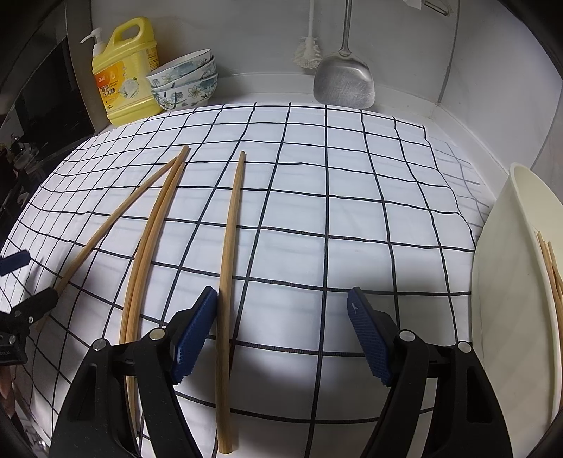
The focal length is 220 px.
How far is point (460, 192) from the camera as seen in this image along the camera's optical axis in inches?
7.06

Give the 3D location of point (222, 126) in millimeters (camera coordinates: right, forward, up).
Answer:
(-75, 238, 143)

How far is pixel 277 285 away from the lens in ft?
0.418

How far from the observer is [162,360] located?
6.0 cm

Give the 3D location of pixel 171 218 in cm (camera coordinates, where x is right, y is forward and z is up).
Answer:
(-8.9, 15.7, 1.8)

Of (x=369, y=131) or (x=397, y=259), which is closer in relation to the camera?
(x=397, y=259)

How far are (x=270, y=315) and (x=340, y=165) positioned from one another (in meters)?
0.151

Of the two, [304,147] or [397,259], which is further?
[304,147]

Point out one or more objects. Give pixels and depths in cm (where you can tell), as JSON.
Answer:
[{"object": "cream tray", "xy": [507, 247]}, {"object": "checked cloth", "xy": [352, 197], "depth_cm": 16.7}, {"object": "hanging metal spatula", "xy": [343, 85], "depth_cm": 24.2}, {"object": "brush", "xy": [308, 53]}]

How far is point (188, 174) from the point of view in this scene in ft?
0.620

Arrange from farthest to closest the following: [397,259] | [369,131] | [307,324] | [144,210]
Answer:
[369,131]
[144,210]
[397,259]
[307,324]

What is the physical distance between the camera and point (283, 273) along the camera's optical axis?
13.2 cm

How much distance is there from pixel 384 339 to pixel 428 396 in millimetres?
75

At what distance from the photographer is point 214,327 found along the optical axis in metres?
0.111

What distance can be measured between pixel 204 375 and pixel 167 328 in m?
0.041

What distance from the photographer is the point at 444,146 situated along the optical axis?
22.0cm

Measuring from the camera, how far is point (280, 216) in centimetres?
15.8

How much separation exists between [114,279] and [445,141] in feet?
1.567
